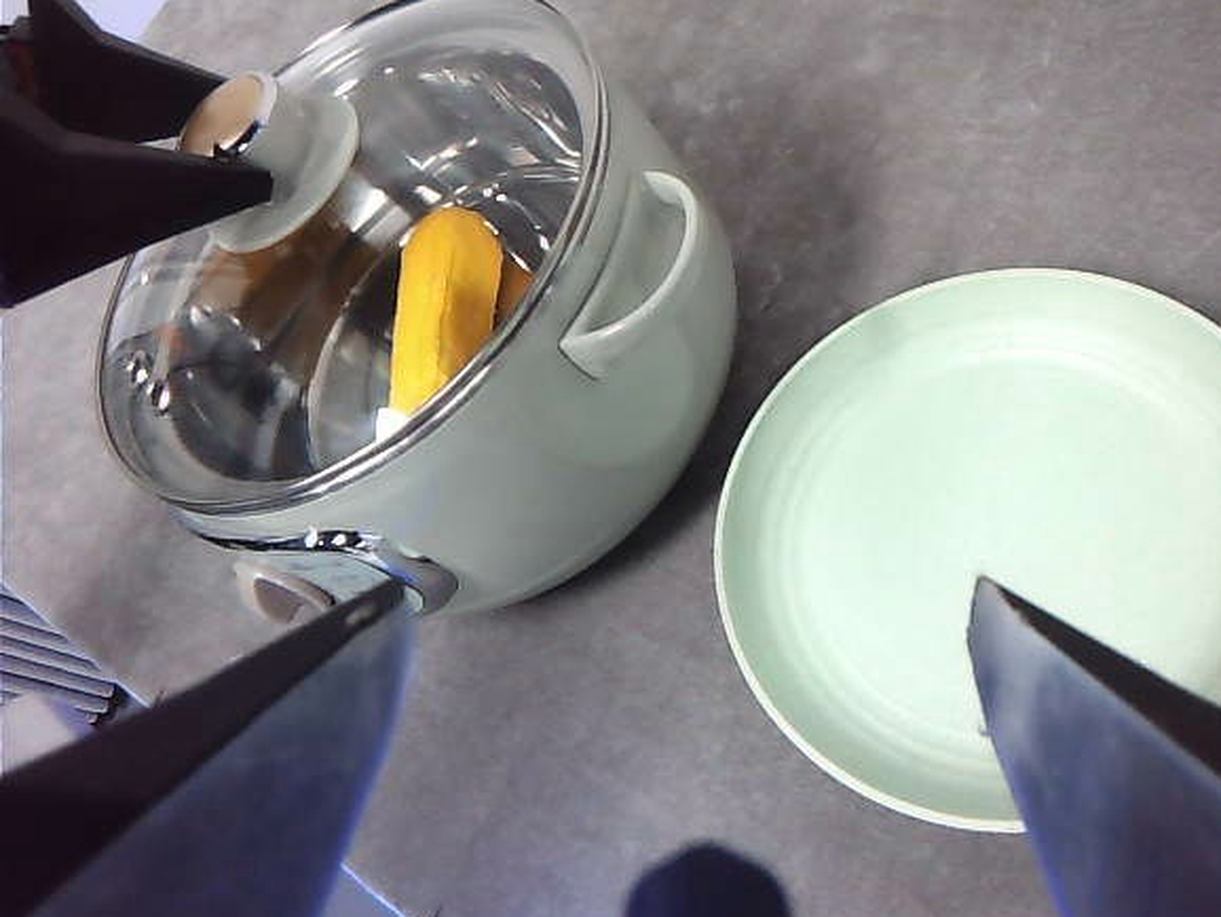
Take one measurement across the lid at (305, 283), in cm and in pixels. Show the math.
Physical size ≈ 23.5 cm
Opposite edges: (146, 482), (534, 0)
Size in pixels = √((534 − 146)² + (482 − 0)²) = 619 px
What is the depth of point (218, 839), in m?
0.084
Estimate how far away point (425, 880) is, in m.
0.387
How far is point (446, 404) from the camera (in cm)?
30.4
